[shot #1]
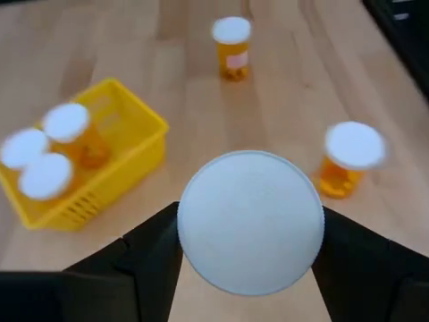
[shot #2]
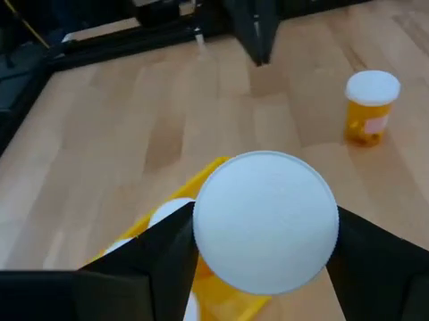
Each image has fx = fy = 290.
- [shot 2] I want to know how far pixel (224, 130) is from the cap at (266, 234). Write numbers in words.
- Twenty-nine centimetres
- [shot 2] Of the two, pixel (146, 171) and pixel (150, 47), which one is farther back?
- Pixel (150, 47)
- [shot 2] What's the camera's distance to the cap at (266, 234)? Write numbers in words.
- Eight centimetres
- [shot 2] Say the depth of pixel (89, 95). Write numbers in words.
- Fifty centimetres
